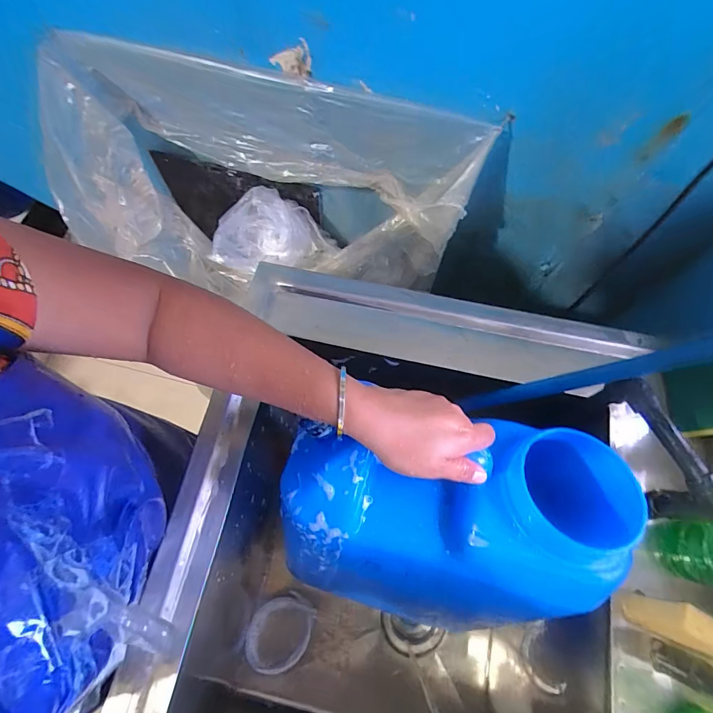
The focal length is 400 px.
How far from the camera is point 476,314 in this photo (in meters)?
0.545

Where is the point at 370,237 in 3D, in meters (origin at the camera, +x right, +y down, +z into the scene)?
(0.022, -0.189, 0.645)

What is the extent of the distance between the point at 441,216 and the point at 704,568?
0.490 meters

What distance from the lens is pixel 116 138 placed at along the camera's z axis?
60.8cm

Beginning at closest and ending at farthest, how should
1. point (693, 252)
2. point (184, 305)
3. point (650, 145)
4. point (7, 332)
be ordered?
point (7, 332)
point (184, 305)
point (650, 145)
point (693, 252)

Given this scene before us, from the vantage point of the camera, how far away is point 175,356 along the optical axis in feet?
1.127

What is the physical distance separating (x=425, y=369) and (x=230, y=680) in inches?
25.08

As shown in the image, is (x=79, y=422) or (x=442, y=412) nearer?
(x=79, y=422)

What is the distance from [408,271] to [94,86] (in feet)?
1.806

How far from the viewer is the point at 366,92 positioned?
0.496 meters

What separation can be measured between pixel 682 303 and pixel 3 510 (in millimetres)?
808

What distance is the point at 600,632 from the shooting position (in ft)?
2.092

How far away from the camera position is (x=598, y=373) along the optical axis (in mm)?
444

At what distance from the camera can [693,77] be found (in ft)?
1.316

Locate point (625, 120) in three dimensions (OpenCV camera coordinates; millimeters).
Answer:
(305, -268, 460)

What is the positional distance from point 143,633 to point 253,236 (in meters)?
0.588

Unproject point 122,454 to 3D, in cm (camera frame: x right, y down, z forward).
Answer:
(-18.5, 7.8, 32.0)

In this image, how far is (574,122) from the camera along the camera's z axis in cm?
48.9

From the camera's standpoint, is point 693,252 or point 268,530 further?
point 268,530

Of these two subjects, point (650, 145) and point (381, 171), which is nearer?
point (650, 145)

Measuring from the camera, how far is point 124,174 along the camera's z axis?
0.608 metres

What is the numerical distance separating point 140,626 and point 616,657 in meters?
0.503

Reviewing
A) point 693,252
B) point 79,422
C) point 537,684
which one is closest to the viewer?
point 79,422
